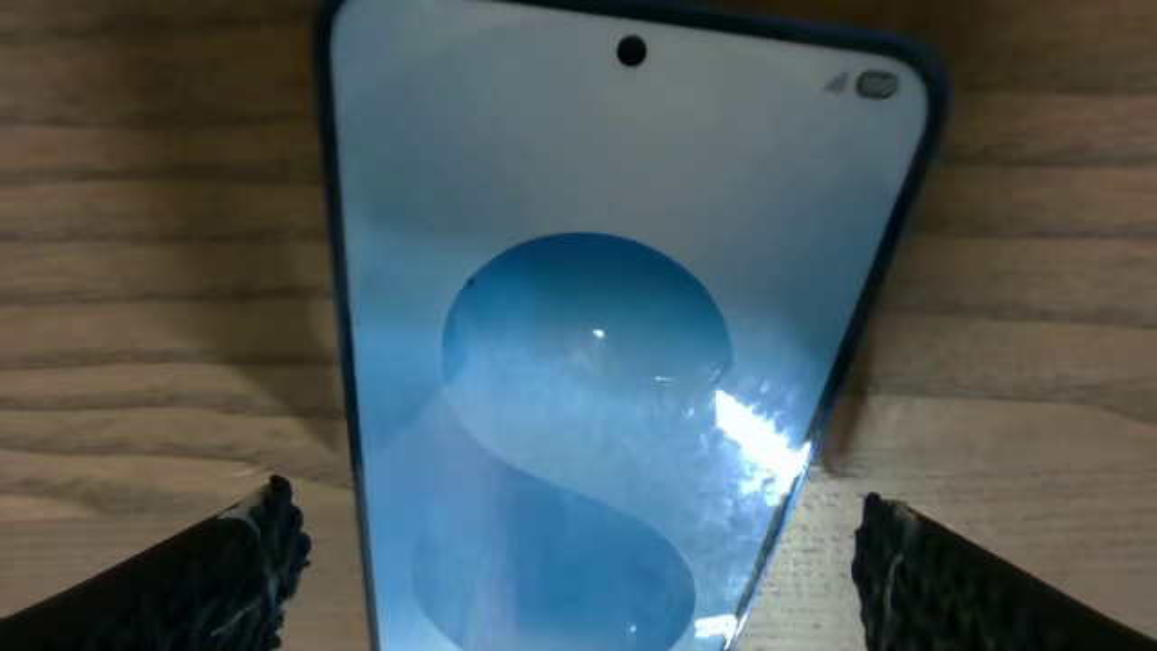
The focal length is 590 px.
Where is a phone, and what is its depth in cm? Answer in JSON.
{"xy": [624, 172], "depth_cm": 7.5}
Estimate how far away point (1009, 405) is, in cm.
9.7
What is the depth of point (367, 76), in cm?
7.1
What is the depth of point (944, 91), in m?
0.07
